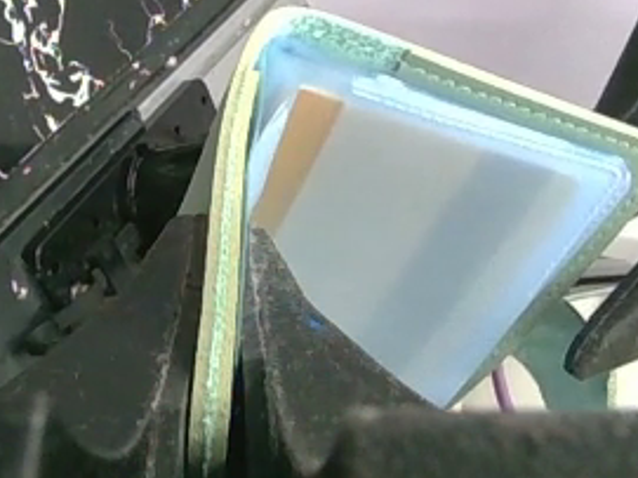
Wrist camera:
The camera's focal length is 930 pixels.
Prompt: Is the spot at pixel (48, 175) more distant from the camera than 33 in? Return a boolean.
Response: false

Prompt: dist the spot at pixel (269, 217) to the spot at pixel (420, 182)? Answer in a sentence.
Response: The straight-line distance between the spot at pixel (269, 217) and the spot at pixel (420, 182) is 1 in.

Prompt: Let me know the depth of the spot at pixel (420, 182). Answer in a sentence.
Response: From the lens, the spot at pixel (420, 182) is about 7 in away.

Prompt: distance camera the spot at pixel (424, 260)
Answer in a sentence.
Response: Seen from the camera, the spot at pixel (424, 260) lies at a depth of 7 in.

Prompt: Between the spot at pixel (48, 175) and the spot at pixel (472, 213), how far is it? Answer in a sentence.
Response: distance from the spot at pixel (472, 213) to the spot at pixel (48, 175) is roughly 13 in

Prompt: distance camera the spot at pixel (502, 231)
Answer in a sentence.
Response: Seen from the camera, the spot at pixel (502, 231) lies at a depth of 7 in.

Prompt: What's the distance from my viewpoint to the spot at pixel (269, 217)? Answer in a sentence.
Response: The spot at pixel (269, 217) lies at roughly 7 in from the camera.

